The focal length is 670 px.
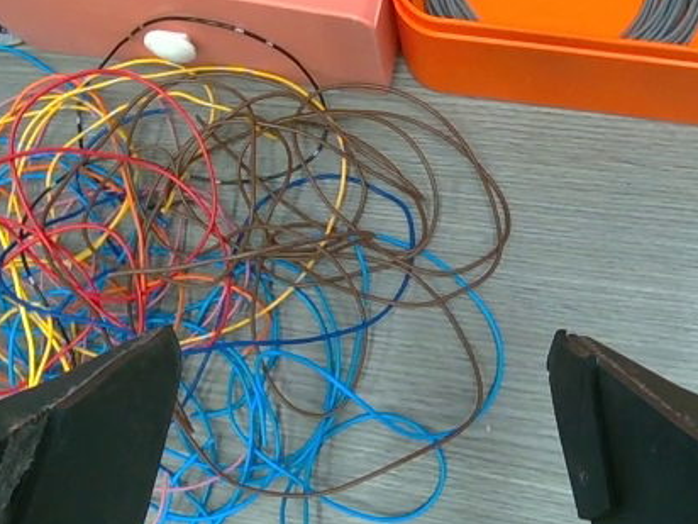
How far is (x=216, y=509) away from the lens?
11.05 inches

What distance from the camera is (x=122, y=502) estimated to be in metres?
0.120

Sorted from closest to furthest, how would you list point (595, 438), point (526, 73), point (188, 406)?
point (595, 438) → point (526, 73) → point (188, 406)

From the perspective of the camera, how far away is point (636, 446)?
105 mm

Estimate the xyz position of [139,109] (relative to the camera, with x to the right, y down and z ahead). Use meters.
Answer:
(-0.094, -0.069, 0.303)

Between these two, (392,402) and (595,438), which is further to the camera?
(392,402)

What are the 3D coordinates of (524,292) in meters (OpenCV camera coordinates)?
(0.074, 0.013, 0.276)

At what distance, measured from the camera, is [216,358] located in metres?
0.292

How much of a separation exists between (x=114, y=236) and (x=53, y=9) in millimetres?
98

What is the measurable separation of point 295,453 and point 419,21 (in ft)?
0.590

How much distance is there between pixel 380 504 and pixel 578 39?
0.196 m

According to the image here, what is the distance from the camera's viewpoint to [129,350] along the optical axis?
0.420 feet

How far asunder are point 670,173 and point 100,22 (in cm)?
25.1

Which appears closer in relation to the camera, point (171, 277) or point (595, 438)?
point (595, 438)

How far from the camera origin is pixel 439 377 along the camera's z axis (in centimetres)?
27.7

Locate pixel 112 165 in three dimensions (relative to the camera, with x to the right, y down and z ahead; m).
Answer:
(-0.105, -0.043, 0.301)

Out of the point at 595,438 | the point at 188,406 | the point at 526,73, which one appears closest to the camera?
the point at 595,438

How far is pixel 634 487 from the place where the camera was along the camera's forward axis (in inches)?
4.17

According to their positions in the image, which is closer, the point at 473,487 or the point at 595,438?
the point at 595,438

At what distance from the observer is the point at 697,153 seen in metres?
0.274

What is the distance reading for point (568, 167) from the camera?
282 millimetres

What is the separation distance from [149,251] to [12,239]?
65mm

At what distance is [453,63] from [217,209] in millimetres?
117
